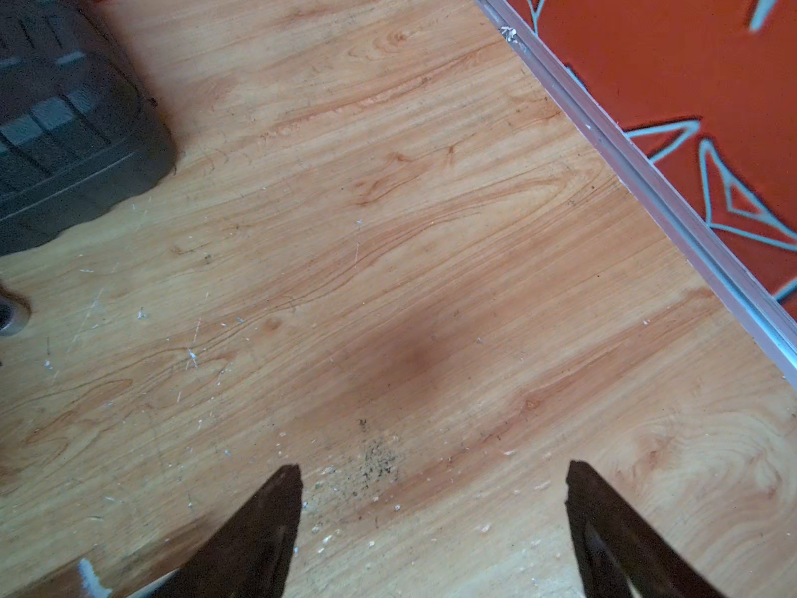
fingertip distance (the black hard case located at [45, 156]) - 255 millimeters
